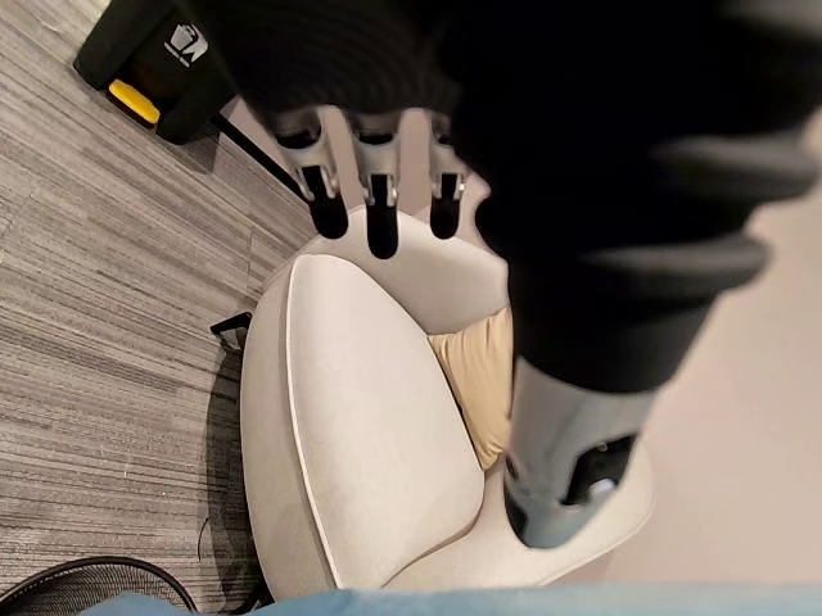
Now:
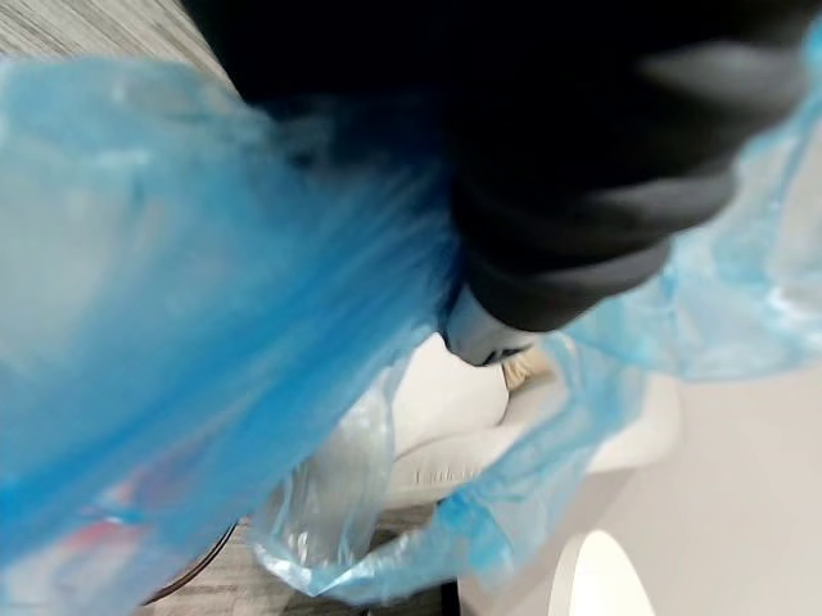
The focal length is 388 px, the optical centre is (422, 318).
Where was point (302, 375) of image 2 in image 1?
out of view
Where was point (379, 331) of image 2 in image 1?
out of view
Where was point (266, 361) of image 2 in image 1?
out of view
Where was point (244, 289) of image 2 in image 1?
out of view
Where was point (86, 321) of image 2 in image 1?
out of view
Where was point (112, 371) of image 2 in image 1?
out of view
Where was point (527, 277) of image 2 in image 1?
on the gripper
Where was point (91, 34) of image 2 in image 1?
[16, 170]
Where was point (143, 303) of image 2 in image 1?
out of view
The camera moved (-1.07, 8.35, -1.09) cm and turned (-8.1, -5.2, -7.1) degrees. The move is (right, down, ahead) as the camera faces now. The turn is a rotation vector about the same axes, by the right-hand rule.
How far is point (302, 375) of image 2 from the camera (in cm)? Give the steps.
Match in image 1: out of view, so can't triangulate
Estimated depth: about 13.5 cm
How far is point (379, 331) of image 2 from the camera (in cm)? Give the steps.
Match in image 1: out of view, so can't triangulate
Estimated depth: about 12.7 cm
